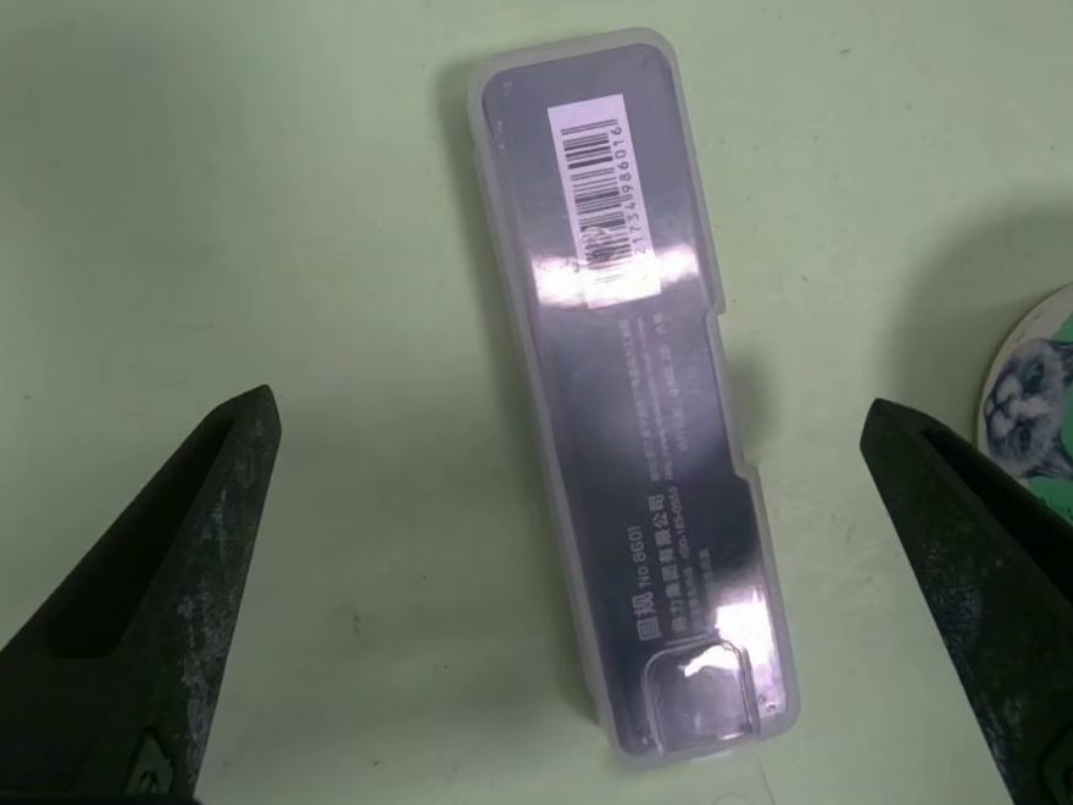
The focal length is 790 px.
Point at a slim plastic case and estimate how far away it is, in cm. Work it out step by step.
Position in the image: (591, 190)
Endpoints: (537, 416), (722, 379)
Size in the image = sqrt((722 - 537)^2 + (416 - 379)^2) = 189 px
True size: about 3.2 cm
Depth = focal length * true size / size in the image = 790 * 3.2 / 189 = 13.4 cm
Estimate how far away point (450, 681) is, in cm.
15.0
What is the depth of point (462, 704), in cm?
15.0
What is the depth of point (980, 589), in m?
0.091
